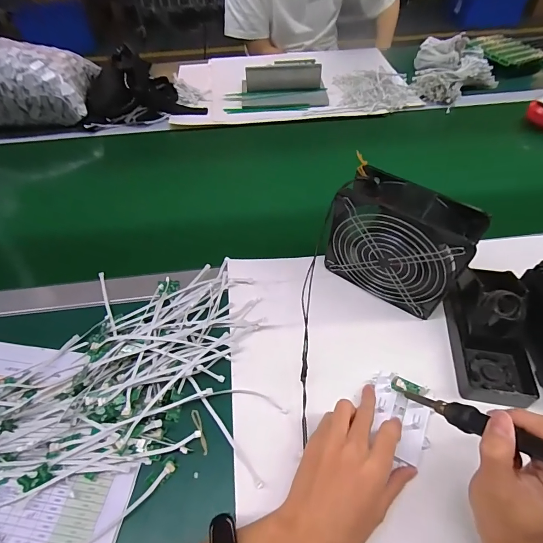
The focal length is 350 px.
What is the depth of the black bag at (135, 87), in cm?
79.6
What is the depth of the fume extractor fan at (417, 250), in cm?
42.8
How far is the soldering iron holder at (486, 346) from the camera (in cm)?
39.7
